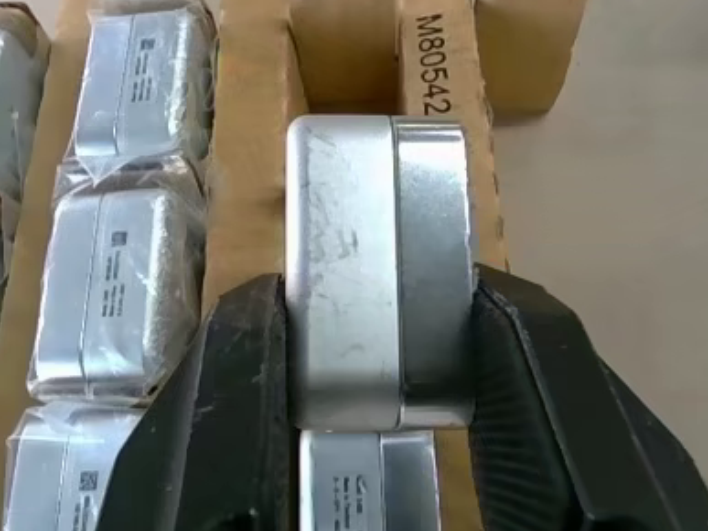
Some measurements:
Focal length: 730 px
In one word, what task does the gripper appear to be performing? Packing
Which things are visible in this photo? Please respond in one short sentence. The photo shows rounded silver metal items, some in clear plastic wrapping, along with brown cardboard and black gripper fingers.
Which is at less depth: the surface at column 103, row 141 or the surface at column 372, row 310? the surface at column 372, row 310
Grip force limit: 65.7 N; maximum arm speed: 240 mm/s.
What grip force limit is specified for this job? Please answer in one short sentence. The specified grip force limit is 65.7 N.
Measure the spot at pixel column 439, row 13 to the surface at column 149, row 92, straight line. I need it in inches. ~2.7 in
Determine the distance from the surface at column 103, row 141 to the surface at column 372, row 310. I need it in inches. ~3.5 in
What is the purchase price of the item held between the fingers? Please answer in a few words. The photo cannot tell.
